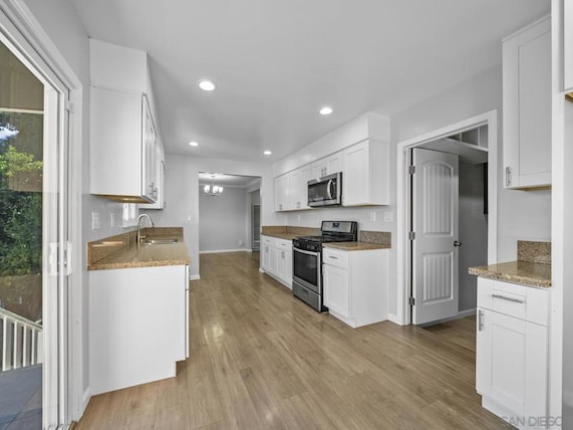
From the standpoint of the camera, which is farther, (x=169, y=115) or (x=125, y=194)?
(x=169, y=115)

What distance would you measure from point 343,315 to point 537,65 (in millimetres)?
2634

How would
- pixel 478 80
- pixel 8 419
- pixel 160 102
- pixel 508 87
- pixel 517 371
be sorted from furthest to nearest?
pixel 160 102 → pixel 478 80 → pixel 508 87 → pixel 517 371 → pixel 8 419

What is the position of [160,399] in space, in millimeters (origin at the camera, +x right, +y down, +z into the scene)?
(-856, 1238, 1563)

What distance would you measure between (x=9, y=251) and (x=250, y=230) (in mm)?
7857

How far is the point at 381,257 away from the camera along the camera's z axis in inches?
117

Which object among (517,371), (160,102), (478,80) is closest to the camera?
(517,371)

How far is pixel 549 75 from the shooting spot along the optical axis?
1.53 m

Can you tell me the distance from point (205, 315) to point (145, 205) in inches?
67.4

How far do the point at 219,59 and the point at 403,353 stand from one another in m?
3.00

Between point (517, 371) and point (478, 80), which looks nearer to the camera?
point (517, 371)

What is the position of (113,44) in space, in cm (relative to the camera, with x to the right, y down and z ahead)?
(-126, -124, 168)

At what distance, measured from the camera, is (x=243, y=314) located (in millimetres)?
3040

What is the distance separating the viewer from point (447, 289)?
3.05 m

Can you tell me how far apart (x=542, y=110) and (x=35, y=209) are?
298cm

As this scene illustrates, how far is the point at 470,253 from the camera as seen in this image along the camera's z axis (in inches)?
130

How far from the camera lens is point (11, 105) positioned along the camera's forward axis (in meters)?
0.99

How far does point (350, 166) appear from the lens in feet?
10.5

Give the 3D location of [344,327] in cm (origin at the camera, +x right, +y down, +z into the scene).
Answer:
(66, 129, 277)

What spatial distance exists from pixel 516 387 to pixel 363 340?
1225mm

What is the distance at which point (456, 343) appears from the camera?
2.48m

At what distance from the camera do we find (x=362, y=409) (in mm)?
1545

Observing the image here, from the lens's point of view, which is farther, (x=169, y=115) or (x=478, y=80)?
(x=169, y=115)
